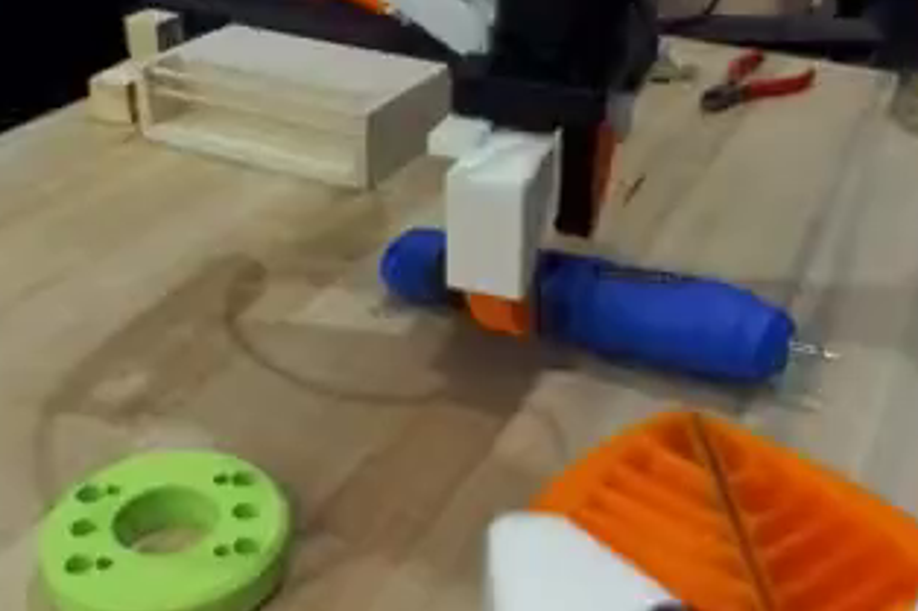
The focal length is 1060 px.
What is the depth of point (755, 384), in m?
0.505
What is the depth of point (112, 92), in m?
0.762
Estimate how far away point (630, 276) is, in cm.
50.5
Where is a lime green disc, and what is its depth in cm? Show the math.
Location: (165, 533)
Opposite edges: (39, 549), (287, 549)
Apparent span = 287 - 39 = 248 px
True span ≈ 8.7 cm
Depth = focal length · true span / apparent span = 1060 · 8.7 / 248 = 37.2 cm
